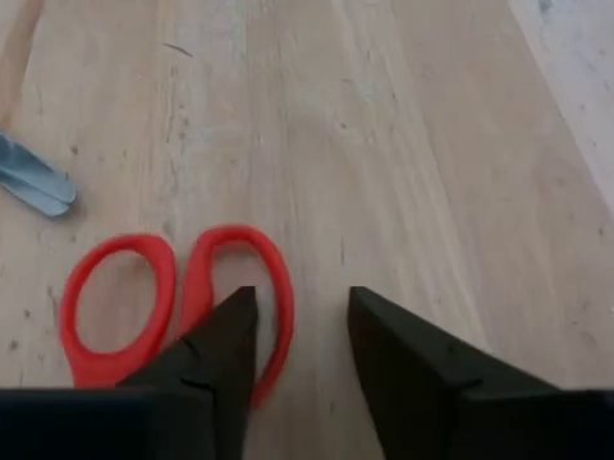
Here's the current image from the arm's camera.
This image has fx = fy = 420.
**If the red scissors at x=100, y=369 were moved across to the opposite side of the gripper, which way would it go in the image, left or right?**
right

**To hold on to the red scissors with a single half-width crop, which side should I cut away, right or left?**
right

